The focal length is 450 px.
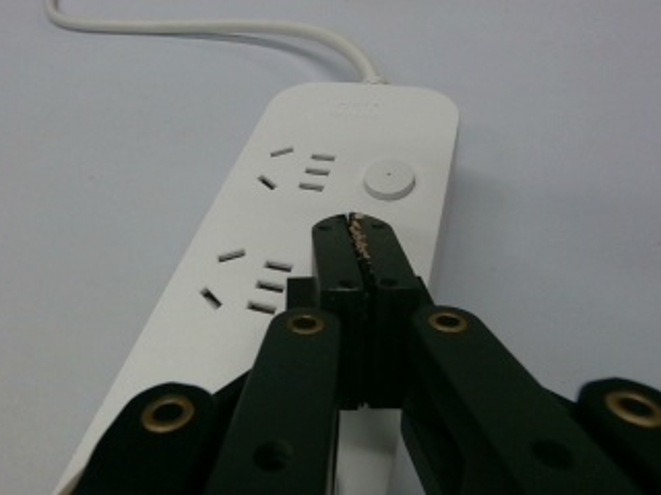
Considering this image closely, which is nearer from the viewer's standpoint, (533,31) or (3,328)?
(3,328)

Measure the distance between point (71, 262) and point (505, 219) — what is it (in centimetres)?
16.2

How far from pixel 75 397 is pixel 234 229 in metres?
0.07

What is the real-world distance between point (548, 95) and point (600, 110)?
0.067 ft

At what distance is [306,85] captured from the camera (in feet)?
0.54

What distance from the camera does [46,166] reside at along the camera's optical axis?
20.7 cm

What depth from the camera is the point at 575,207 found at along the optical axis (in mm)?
158

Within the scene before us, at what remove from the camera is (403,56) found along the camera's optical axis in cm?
22.3

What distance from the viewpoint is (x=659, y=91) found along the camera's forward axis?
188 mm

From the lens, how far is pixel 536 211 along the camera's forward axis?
159mm

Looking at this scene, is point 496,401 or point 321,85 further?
point 321,85

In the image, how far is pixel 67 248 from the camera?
174mm

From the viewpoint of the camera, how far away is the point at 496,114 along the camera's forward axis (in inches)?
7.50

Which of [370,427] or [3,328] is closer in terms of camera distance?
[370,427]

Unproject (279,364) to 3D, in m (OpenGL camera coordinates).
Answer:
(-0.007, -0.017, -0.063)

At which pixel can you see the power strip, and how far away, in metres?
[286, 217], 0.128 metres

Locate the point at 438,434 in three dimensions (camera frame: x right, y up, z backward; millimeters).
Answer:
(16, -28, -68)
